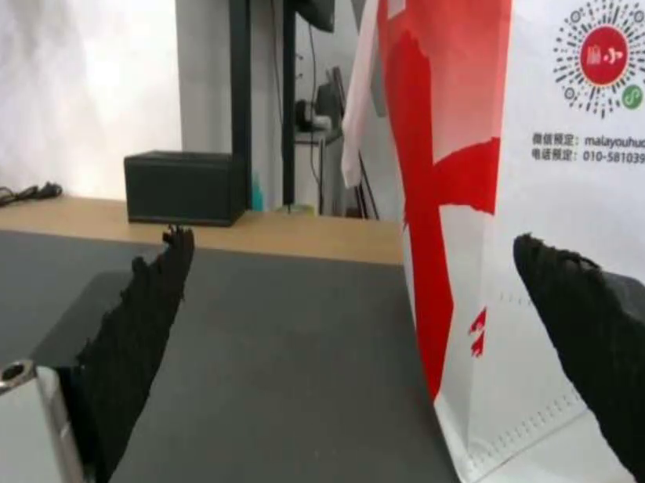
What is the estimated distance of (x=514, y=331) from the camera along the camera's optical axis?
22.4 cm

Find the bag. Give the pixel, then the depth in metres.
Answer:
(587, 196), 0.205 metres

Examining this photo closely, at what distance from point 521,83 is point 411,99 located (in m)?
0.063

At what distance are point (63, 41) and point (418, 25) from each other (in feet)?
3.012

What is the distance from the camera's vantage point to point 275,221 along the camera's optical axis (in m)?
0.792

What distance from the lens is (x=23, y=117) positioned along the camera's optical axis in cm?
89.3

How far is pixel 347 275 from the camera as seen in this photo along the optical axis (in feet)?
1.826

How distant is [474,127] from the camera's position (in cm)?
21.5

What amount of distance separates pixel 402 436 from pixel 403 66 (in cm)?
20.5

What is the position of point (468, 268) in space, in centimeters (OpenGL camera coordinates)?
(8.8, -1.2, -22.9)

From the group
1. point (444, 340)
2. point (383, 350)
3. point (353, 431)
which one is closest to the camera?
point (444, 340)

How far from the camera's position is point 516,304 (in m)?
0.221

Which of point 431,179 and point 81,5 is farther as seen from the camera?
point 81,5

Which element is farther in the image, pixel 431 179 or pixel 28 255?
pixel 28 255

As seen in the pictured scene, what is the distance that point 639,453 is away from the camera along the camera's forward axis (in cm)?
8.3

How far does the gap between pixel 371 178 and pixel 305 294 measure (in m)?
2.557

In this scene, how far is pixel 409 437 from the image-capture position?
0.294 meters

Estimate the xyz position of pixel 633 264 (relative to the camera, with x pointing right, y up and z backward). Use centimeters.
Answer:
(16.9, -0.9, -20.6)

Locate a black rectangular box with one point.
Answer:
(179, 188)
